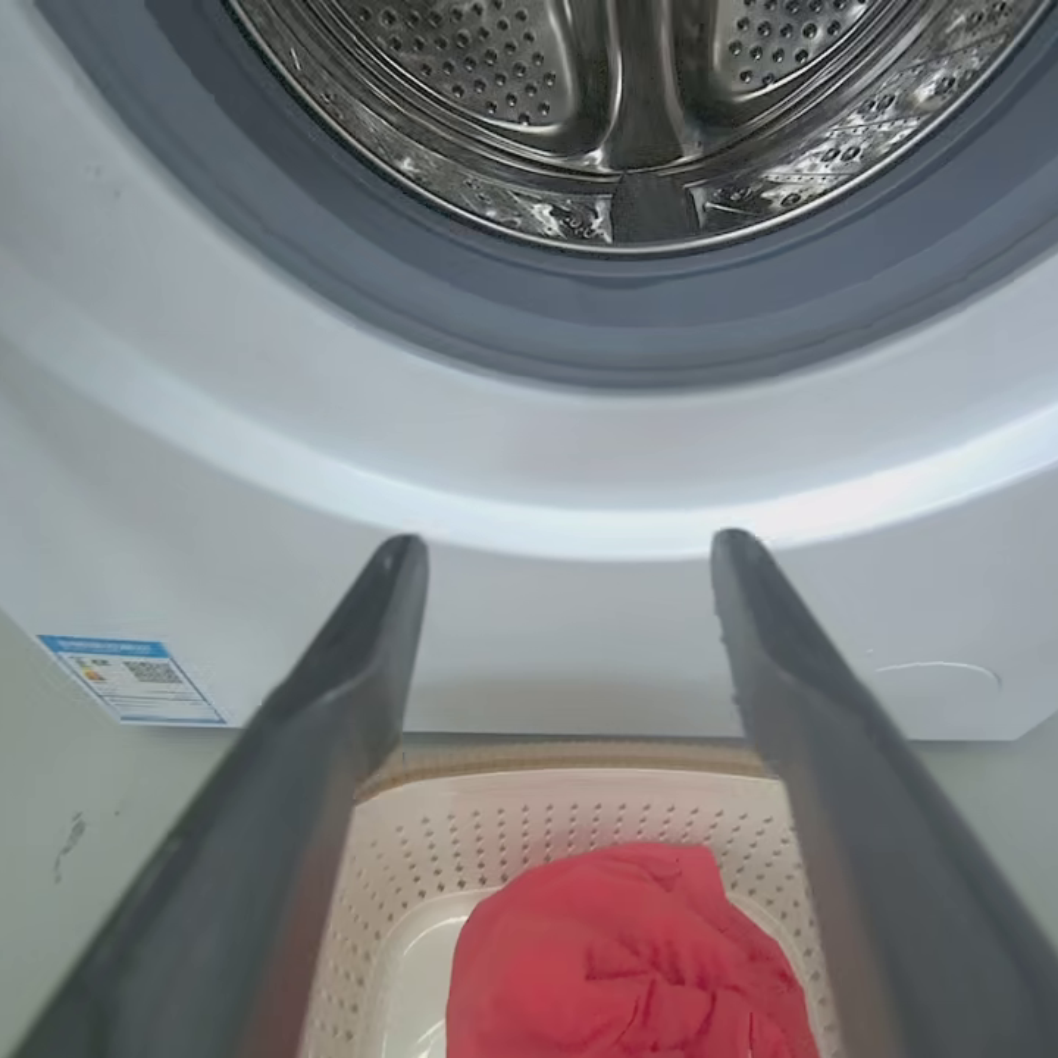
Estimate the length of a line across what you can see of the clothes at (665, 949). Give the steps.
True size ≈ 16.2 cm
Edge pixels: (454, 949), (782, 949)
Size in the image = 782 − 454 = 328 px
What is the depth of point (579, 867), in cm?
37.9
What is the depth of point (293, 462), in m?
0.294
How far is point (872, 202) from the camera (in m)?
0.274
